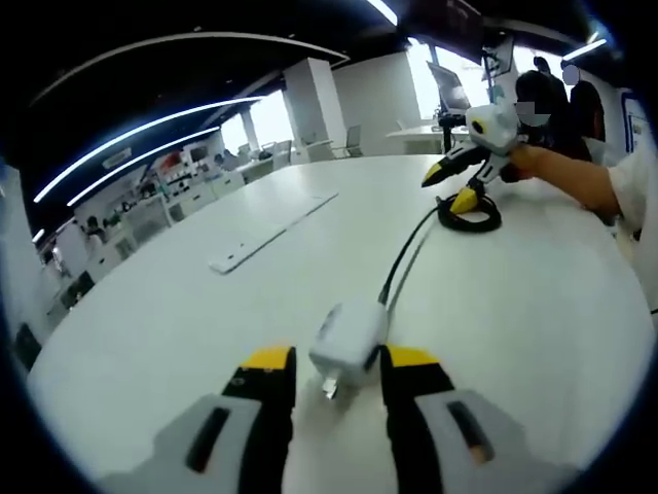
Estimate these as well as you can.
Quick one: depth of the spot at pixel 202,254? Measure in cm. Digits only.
35.2
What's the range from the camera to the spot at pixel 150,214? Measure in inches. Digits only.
49.7
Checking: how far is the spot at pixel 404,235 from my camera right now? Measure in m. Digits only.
0.260
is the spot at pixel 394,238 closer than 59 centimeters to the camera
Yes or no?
yes
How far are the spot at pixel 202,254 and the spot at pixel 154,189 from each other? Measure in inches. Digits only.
217.1
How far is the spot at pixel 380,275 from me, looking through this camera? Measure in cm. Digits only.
20.7
